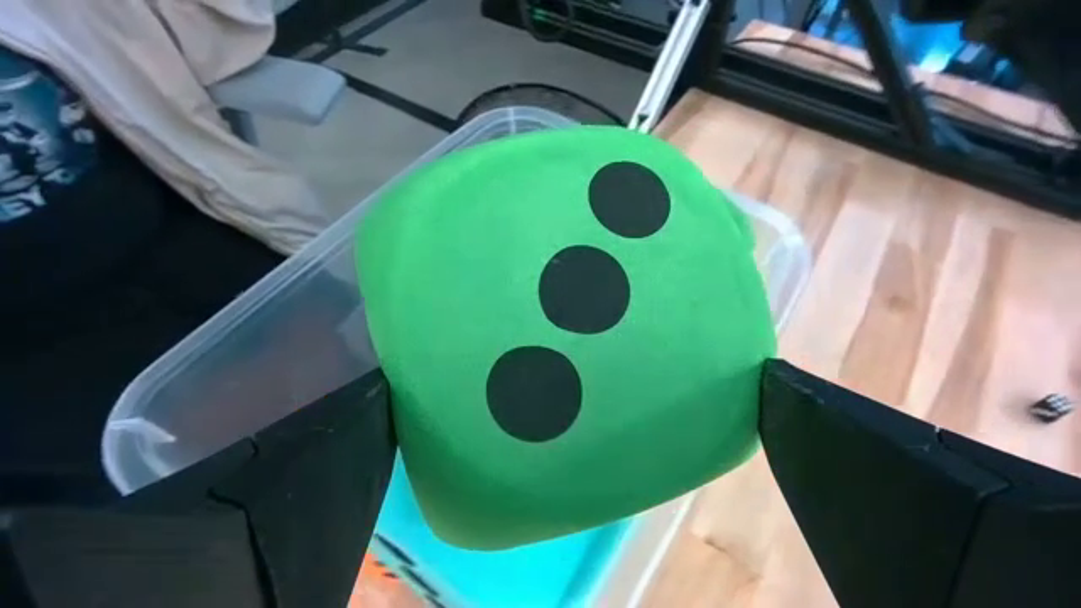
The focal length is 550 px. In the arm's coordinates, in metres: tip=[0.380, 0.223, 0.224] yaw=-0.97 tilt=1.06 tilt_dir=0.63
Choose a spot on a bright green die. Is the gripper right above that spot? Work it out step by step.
Bright green die: pixel (566, 353)
Where the gripper would land: (590, 394)
Offset right in the picture ~ -0.004 m
Offset up in the picture ~ 0.001 m
Picture right, in the arm's axes = (cos(yaw), sin(yaw)) = (cos(-0.97), sin(-0.97)) = (0.565, -0.825)
Picture up, in the arm's axes = (-sin(yaw), cos(yaw)) = (0.825, 0.565)
Move = offset right * picture right + offset up * picture up = -0.004 * (0.565, -0.825) + 0.001 * (0.825, 0.565) = (-0.001, 0.004) m
New position = tip + move = (0.380, 0.223) + (-0.001, 0.004) = (0.379, 0.227) m
Distance to move = sqrt((-0.001)**2 + 0.004**2) = 0.004 m
Lined up (within 0.02 m)? 0.004 < 0.02, so yes
